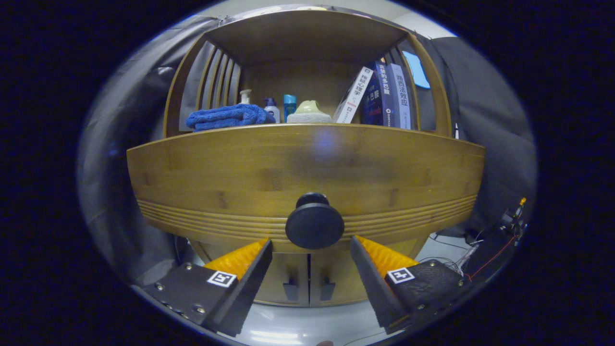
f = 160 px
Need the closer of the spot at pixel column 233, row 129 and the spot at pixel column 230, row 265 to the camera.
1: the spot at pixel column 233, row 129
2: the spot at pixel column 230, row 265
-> 2
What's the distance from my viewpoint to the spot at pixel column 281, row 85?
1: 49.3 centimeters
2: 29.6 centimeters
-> 1
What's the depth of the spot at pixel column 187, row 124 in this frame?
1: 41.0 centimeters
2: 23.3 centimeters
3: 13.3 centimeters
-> 2
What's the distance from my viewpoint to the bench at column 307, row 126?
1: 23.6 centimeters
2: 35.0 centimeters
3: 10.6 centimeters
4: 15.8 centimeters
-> 3
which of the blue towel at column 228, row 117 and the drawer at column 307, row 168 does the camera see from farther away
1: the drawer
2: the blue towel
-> 2
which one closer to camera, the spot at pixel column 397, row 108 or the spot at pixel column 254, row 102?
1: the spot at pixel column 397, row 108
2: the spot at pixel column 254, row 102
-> 1
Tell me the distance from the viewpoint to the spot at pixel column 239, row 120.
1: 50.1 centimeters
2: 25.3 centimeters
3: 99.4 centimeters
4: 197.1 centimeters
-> 2
